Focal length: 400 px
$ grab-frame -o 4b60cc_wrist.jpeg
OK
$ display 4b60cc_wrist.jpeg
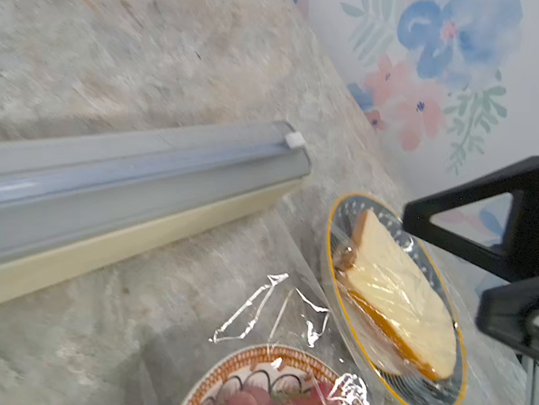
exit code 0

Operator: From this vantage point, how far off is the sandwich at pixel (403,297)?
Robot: Depth: 375 millimetres.
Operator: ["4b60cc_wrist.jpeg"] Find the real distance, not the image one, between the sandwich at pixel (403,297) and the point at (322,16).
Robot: Straight line: 491 millimetres.
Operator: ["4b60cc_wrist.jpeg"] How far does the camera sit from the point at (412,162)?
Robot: I'd estimate 698 millimetres.
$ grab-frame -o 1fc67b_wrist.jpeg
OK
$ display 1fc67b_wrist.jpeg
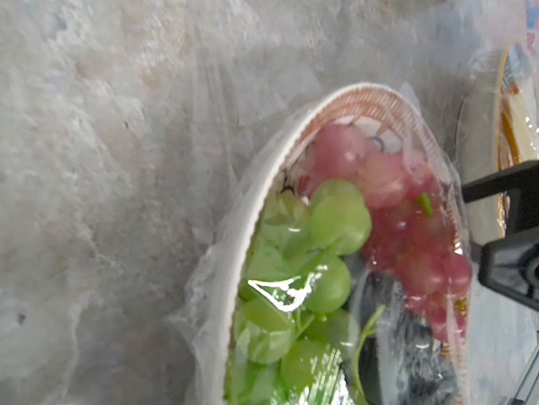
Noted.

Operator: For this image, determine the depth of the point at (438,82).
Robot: Around 342 millimetres.
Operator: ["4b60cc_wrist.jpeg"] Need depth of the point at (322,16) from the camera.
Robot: 702 millimetres or so.
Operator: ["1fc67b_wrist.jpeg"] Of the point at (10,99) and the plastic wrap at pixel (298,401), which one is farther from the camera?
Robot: Probably the plastic wrap at pixel (298,401).
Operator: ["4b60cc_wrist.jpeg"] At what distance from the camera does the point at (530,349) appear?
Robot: 152 millimetres, roughly.
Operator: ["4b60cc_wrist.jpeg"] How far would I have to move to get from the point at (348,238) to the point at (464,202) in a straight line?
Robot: It's about 136 millimetres.
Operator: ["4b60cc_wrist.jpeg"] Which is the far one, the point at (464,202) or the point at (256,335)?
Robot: The point at (256,335), I'd say.
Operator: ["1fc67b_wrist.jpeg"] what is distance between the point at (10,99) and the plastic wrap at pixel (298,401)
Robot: The distance is about 112 millimetres.
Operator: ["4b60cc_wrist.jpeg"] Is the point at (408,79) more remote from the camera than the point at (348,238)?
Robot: yes
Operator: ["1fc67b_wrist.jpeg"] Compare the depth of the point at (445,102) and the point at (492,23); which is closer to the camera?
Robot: The nearer one is the point at (445,102).
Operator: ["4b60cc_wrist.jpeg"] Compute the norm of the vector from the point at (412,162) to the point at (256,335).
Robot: Estimated: 491 millimetres.
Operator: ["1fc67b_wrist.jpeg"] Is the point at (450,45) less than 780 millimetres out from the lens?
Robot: yes
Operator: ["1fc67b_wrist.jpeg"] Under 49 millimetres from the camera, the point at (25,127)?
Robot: no
